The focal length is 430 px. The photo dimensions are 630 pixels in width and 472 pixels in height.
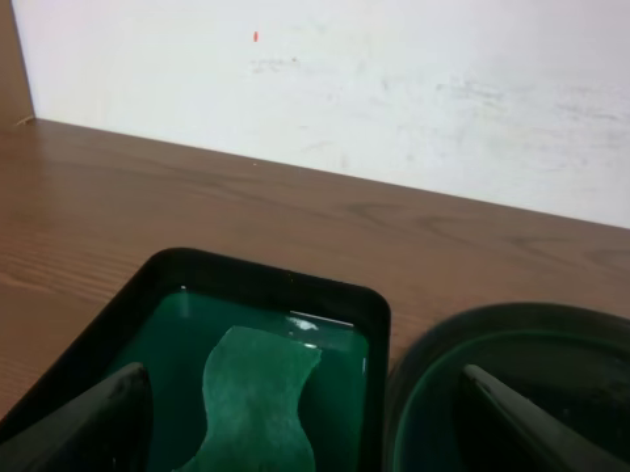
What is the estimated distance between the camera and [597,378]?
1.092 feet

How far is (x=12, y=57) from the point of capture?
587mm

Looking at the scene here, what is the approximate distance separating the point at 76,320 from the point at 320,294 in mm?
191

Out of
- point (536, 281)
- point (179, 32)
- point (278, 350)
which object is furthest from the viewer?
point (179, 32)

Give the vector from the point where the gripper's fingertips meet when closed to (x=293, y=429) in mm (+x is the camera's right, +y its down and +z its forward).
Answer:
(-9, 76, 145)

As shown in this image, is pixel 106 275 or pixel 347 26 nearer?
pixel 106 275

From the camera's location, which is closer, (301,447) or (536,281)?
(301,447)

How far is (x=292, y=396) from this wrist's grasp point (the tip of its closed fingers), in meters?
0.175

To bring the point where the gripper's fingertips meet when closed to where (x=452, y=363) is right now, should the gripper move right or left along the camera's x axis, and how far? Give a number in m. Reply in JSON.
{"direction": "right", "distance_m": 0.108}

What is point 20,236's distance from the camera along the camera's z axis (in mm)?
402

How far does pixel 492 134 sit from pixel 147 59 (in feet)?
1.529

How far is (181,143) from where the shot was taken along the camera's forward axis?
62.6 centimetres

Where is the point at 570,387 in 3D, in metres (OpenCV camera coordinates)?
(0.191, 0.114, 0.321)

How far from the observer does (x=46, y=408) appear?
0.227 meters

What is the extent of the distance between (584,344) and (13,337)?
45.0cm

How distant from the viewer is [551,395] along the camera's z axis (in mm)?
311

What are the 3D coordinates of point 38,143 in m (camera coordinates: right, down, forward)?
(-0.387, -0.130, 0.583)

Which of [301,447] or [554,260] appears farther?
[554,260]

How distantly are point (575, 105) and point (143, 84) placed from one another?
56.1cm

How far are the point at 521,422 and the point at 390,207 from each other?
0.483m

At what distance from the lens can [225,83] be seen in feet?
1.856

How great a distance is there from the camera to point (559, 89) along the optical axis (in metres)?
0.514

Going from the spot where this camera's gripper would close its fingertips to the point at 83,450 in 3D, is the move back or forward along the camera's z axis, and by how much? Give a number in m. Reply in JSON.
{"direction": "back", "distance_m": 0.028}

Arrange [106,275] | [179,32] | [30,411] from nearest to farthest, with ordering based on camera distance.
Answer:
[30,411] < [106,275] < [179,32]

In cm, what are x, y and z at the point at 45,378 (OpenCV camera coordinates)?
(-14.8, 7.8, 22.8)

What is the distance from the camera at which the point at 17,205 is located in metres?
0.447

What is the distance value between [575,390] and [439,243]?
8.02 inches
